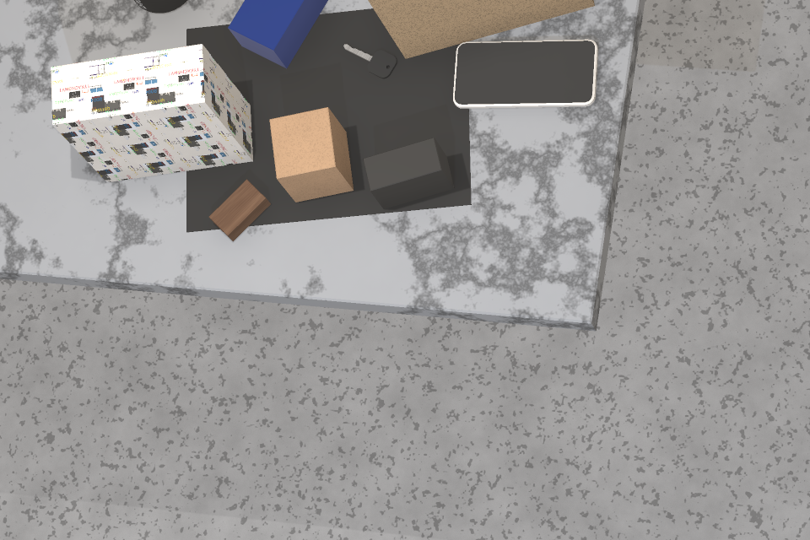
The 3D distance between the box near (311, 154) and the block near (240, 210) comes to 0.1 m.
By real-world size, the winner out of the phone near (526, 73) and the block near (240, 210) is the phone.
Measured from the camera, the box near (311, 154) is 3.4 m away.
